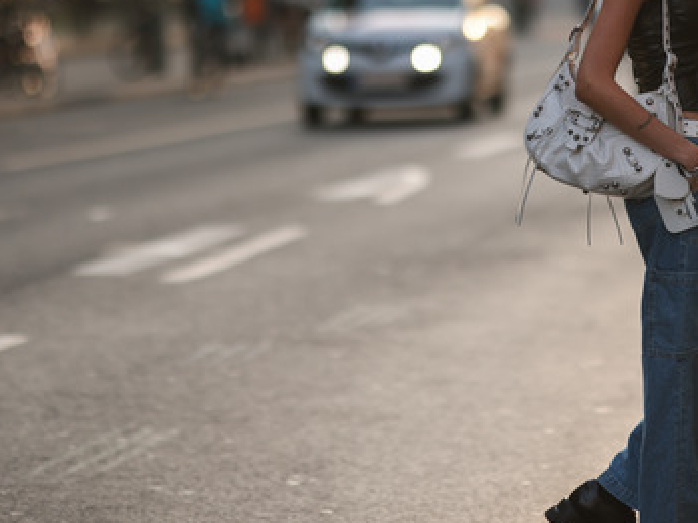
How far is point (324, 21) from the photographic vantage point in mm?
26361

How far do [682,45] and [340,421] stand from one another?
306 cm

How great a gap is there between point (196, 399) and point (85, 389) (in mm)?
433

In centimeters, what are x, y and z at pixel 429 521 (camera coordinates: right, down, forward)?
(21, 66, 669)

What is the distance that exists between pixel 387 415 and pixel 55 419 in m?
1.05

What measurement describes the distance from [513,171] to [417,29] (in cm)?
657

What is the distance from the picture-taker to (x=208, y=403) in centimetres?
866

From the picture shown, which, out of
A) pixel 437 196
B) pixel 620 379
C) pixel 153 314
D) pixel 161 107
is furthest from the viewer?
pixel 161 107

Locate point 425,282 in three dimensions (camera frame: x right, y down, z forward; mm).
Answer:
(355, 98, 12157)

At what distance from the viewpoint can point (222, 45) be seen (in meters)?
35.1

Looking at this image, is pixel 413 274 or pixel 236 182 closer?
pixel 413 274

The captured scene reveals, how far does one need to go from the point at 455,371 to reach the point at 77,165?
37.1 feet

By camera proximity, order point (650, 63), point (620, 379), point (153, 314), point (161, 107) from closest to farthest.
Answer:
point (650, 63)
point (620, 379)
point (153, 314)
point (161, 107)

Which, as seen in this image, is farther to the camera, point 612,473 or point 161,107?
point 161,107

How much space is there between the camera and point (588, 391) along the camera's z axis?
888 cm

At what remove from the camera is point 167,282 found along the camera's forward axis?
1218 centimetres

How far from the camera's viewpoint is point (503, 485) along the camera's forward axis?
23.6 feet

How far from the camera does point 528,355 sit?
9.79 meters

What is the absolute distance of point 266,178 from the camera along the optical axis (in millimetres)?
18955

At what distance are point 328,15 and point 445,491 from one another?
780 inches

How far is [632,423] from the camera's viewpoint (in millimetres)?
8210

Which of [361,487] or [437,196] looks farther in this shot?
[437,196]

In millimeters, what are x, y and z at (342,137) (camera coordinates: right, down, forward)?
(-56, -1141, 24145)
